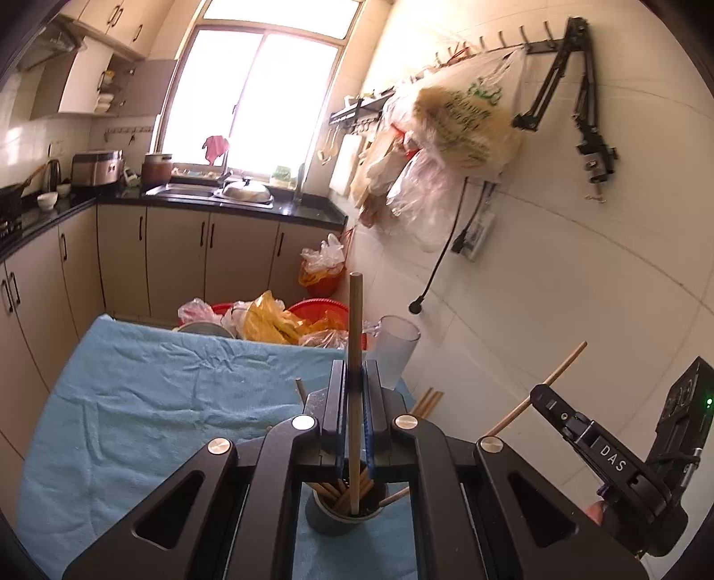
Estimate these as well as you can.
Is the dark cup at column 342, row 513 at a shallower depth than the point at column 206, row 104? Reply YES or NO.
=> YES
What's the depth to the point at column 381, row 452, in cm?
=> 7.0 cm
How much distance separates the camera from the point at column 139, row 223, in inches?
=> 41.9 in
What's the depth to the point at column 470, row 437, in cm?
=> 50.3 cm
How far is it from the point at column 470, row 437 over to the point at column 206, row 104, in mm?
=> 2230 mm
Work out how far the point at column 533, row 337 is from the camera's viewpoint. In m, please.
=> 0.412 m
